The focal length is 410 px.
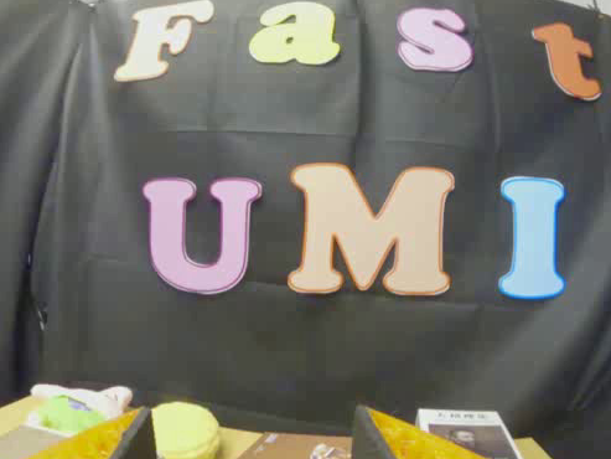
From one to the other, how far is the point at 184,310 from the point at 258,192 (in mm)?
368

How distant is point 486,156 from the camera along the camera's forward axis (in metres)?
0.876

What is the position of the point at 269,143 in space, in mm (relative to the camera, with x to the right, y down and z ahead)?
(-81, -234, 936)

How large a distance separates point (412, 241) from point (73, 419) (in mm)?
785

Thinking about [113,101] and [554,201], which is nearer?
[554,201]

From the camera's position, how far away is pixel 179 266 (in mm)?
936

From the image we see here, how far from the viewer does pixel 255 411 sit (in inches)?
34.64

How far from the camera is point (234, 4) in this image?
0.995 metres

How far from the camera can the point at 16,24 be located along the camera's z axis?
0.859 meters

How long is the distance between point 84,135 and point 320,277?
79.0cm

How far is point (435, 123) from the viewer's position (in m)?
0.899

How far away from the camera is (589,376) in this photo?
77.5cm

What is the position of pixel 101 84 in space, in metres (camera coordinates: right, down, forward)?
(-0.584, -0.502, 1.018)

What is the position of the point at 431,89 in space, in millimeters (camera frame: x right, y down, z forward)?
(312, -391, 907)

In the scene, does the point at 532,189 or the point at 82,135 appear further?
the point at 82,135

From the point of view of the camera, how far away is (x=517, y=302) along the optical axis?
83.5cm

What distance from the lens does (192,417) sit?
22.95 inches

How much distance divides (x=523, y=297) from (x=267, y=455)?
675 mm

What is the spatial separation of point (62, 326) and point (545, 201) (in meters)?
1.273

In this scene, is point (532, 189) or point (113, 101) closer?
point (532, 189)

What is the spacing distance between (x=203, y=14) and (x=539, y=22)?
97.4 centimetres
